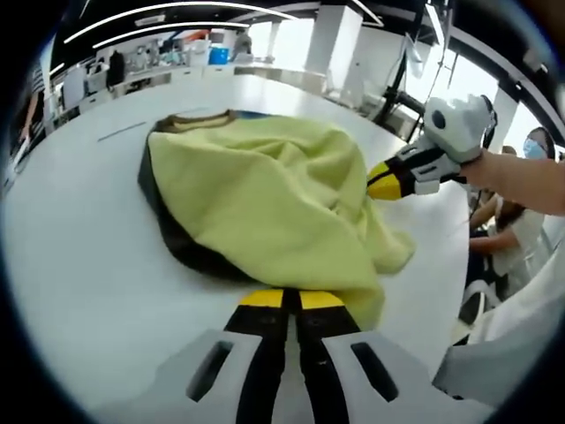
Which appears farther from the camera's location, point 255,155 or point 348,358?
point 255,155

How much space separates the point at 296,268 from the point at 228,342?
61mm

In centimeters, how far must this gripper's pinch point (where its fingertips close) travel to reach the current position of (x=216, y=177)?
8.8

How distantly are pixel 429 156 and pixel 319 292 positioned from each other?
0.688 feet

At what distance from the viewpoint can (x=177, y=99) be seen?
39.7 centimetres

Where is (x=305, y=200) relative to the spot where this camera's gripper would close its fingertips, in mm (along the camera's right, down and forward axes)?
(13, -55, 0)

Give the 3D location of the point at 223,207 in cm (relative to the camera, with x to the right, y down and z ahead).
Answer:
(-4.6, -0.1, 12.6)

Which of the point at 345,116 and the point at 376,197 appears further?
the point at 345,116

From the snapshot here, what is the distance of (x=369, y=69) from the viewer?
3.183 metres

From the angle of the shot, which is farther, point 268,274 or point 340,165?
point 340,165

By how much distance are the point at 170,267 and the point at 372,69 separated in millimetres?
4867

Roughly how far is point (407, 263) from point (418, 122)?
1678 mm

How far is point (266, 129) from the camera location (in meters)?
0.267

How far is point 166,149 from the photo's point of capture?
0.415ft

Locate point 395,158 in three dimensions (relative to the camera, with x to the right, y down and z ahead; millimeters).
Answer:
(137, -64, 209)

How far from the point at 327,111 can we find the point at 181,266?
0.512 meters

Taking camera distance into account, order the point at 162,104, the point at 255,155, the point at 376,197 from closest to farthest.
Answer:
the point at 255,155, the point at 376,197, the point at 162,104

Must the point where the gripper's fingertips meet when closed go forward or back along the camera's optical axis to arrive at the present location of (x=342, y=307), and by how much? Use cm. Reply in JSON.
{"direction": "back", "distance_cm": 4.4}

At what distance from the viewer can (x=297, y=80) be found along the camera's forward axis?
248.6 centimetres

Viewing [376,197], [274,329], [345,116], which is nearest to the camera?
[274,329]

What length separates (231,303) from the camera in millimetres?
103

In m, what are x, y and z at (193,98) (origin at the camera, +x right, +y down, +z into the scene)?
(-0.266, -0.303, 0.404)

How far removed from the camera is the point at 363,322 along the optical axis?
0.103 metres

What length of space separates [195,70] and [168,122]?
2.082 meters

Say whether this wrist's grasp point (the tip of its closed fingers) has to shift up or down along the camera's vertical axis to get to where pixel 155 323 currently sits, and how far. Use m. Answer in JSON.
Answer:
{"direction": "down", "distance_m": 0.023}

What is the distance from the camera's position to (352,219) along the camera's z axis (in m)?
0.167

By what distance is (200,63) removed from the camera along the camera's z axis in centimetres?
153.8
